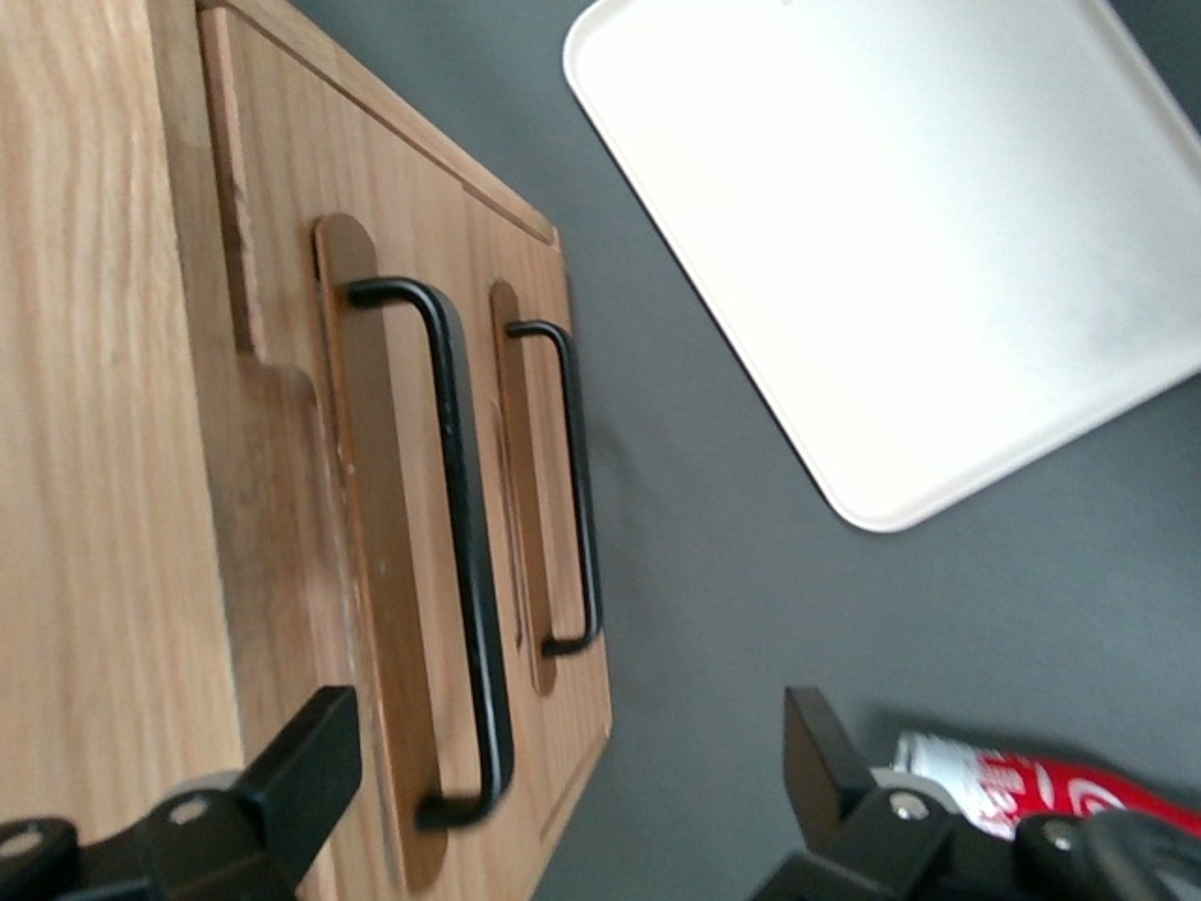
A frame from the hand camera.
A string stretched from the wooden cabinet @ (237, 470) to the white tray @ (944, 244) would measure 40.0 centimetres.
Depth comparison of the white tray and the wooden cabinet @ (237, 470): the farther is the white tray.
